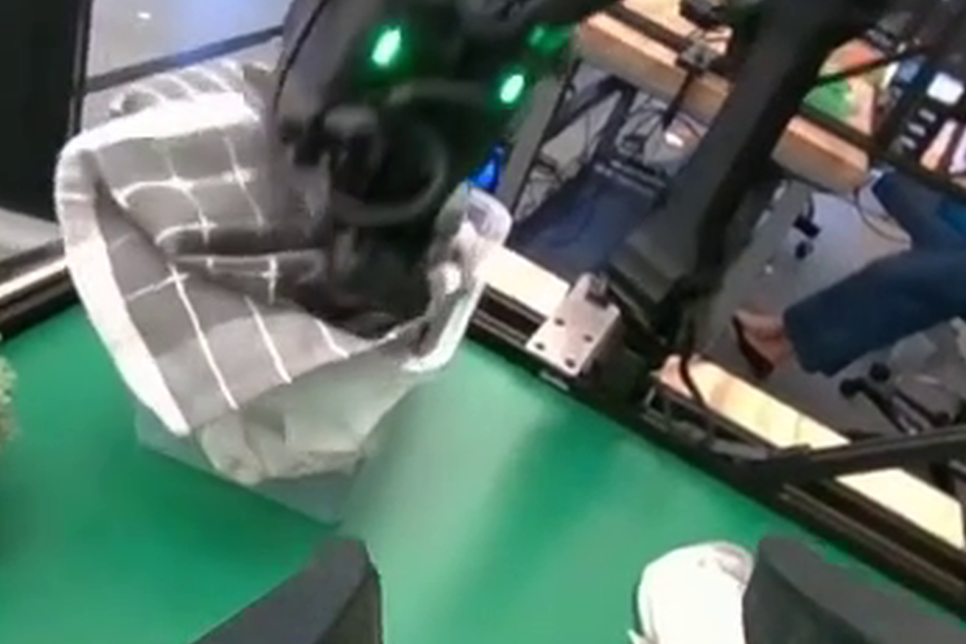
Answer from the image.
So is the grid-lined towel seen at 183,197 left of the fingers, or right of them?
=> left
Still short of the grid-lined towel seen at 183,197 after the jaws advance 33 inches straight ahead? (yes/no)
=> No.
